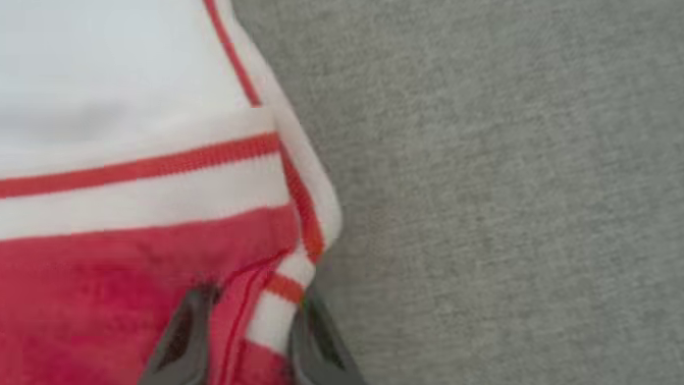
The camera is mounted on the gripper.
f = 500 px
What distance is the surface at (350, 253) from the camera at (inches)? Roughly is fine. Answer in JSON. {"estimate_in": 4}
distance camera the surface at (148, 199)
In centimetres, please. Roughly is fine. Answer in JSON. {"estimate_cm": 9}
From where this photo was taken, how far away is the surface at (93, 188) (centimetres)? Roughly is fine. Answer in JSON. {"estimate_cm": 9}
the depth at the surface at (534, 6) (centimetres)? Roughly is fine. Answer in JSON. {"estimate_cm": 12}
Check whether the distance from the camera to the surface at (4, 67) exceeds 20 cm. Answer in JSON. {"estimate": false}
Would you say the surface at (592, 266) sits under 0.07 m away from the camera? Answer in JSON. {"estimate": false}
